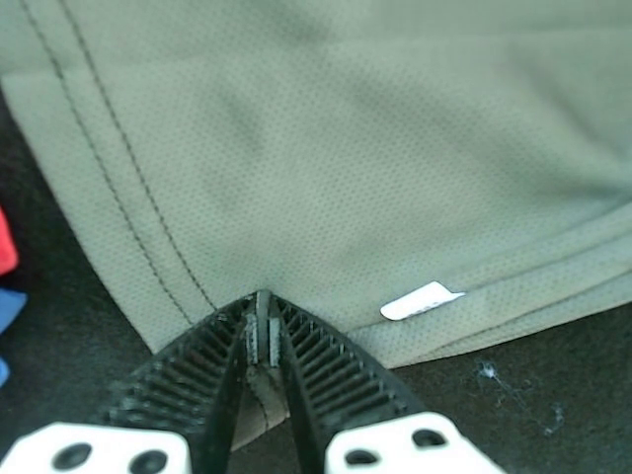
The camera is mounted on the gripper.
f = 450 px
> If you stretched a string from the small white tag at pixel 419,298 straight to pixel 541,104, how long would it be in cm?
7.2
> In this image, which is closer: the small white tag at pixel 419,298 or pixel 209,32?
pixel 209,32
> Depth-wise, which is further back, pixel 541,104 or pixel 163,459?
pixel 541,104
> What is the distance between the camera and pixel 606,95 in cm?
14.4
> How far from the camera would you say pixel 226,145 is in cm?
13.5
